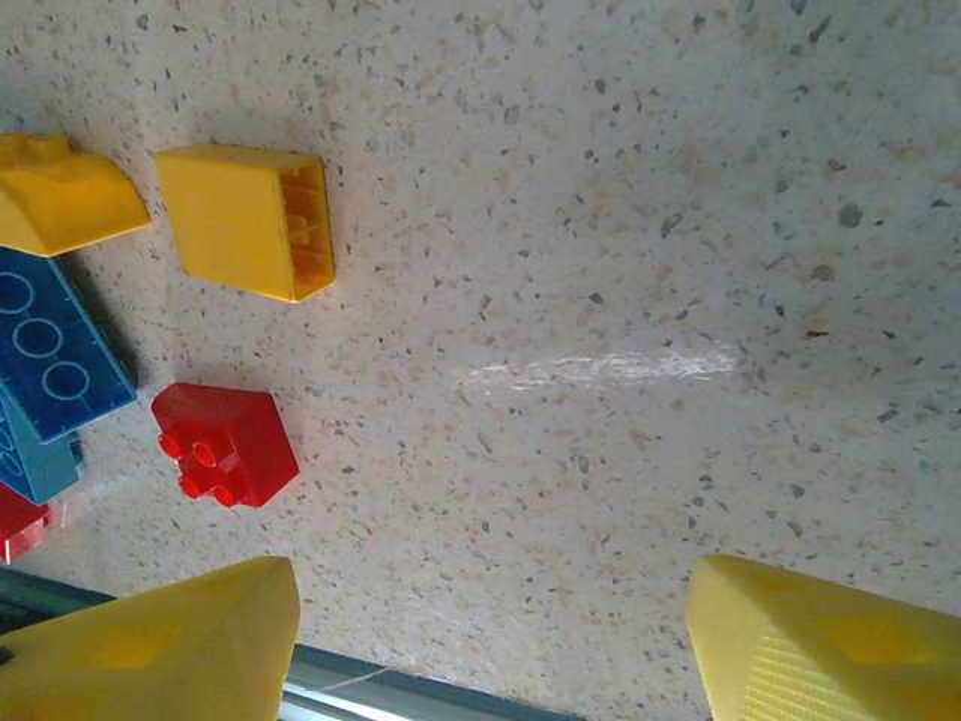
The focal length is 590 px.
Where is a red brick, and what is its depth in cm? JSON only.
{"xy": [227, 442], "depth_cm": 17.5}
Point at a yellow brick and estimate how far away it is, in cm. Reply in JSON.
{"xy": [248, 221], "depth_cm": 13.4}
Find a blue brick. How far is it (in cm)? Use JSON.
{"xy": [53, 346], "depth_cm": 19.2}
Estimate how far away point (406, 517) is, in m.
0.184
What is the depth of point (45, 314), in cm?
19.1
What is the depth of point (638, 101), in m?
0.102
